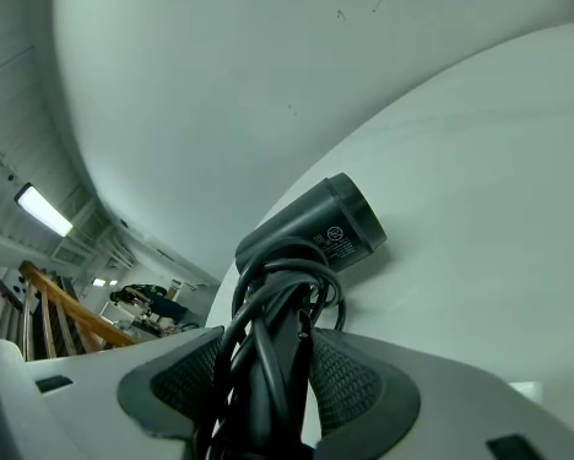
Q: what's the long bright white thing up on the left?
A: it's a ceiling light that's switched on.
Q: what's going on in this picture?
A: a gripper is at a black hair dryer with its cord wrapped around it, on a plain white surface, with a cluttered room off to the left.
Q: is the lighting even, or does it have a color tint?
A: the picture has a slightly cool, greenish tint.
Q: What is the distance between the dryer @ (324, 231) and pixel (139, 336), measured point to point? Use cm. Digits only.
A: 280
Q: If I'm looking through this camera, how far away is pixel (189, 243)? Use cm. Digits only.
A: 163
